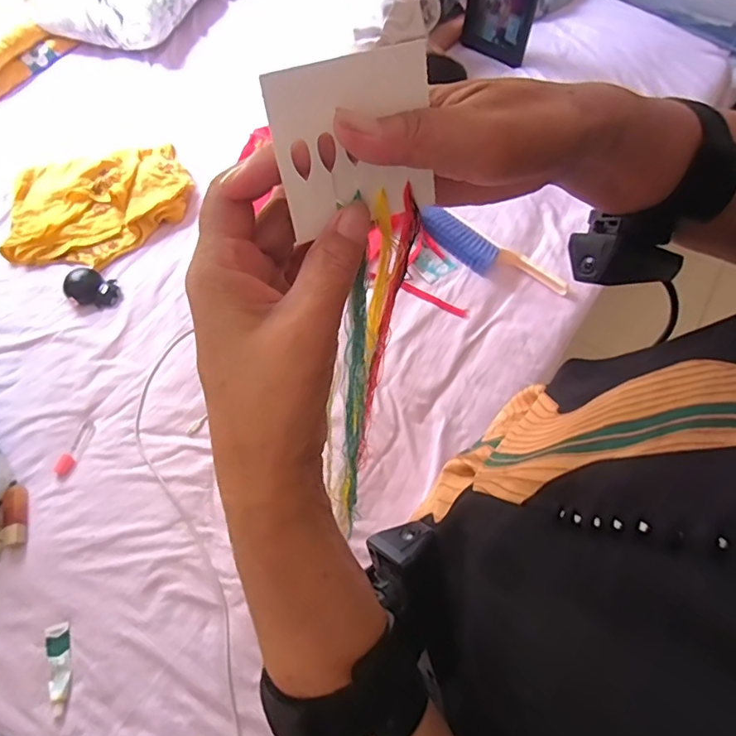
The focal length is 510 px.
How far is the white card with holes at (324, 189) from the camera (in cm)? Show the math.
Edge pixels: (358, 51), (398, 213)
Real size ≈ 6.5 cm
Size in pixels = √((398 − 358)² + (213 − 51)²) = 167 px
Distance from the camera = focal length × real size ÷ size in pixels = 510 × 6.5 ÷ 167 = 19.9 cm
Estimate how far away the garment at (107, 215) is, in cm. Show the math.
Edge pixels: (9, 228), (192, 195)
Real size ≈ 36.1 cm
Size in pixels = √((192 − 9)² + (228 − 195)²) = 186 px
Distance from the camera = focal length × real size ÷ size in pixels = 510 × 36.1 ÷ 186 = 99.0 cm
